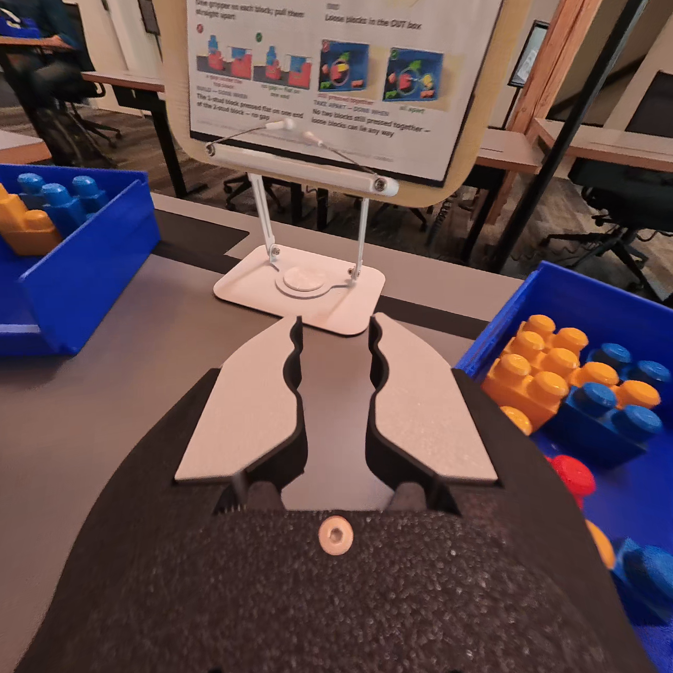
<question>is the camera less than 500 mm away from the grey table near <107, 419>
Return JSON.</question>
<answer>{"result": true}</answer>
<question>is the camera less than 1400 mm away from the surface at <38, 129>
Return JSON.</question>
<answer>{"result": false}</answer>
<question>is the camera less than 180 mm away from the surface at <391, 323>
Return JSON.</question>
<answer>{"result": true}</answer>
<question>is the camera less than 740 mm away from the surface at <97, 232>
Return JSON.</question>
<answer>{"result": true}</answer>
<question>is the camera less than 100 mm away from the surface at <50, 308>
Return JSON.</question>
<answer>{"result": false}</answer>
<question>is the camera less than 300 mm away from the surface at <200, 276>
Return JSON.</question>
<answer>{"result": false}</answer>
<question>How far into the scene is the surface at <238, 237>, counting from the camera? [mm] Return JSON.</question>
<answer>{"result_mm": 515}</answer>
